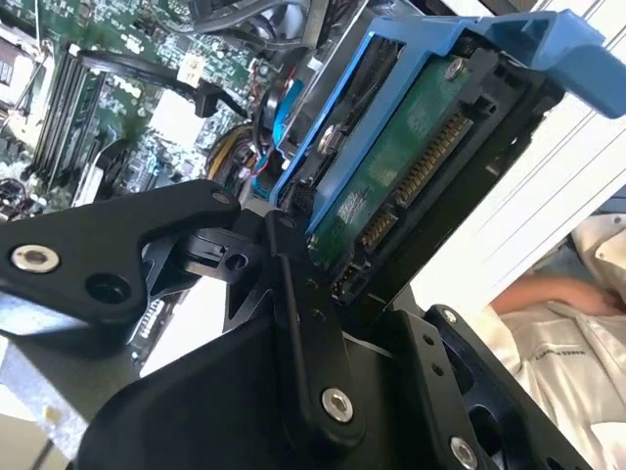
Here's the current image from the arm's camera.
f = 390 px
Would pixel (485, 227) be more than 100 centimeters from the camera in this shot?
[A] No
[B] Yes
[A] No

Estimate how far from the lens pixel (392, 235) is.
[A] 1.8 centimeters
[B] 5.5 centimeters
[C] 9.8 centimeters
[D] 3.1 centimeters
[C] 9.8 centimeters

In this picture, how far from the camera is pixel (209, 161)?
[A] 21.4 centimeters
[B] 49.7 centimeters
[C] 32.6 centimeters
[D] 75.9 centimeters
[C] 32.6 centimeters

